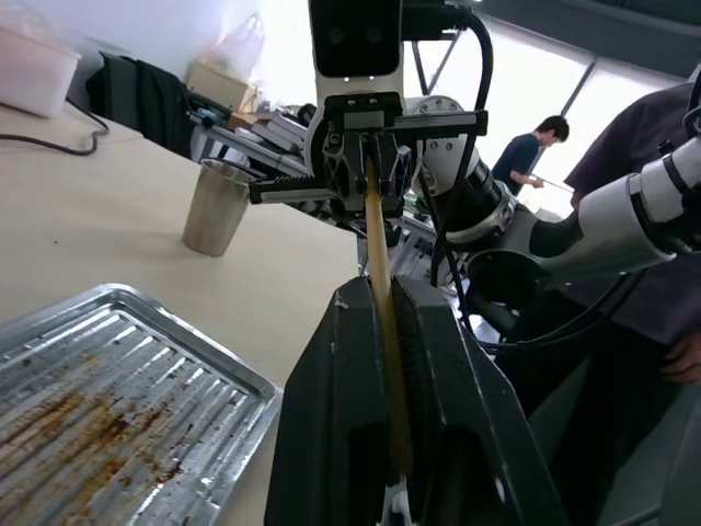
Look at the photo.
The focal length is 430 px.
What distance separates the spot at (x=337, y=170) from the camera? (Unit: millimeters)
The spot at (x=337, y=170) has a depth from the camera of 187mm.
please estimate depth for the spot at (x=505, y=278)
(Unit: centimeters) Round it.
The spot at (x=505, y=278) lies at roughly 36cm from the camera.
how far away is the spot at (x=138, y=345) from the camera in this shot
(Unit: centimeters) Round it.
The range from the camera to the spot at (x=138, y=345) is 28cm.
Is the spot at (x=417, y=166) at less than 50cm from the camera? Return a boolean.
true
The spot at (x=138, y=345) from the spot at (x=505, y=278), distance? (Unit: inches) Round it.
The direct distance between the spot at (x=138, y=345) and the spot at (x=505, y=278) works out to 11in.
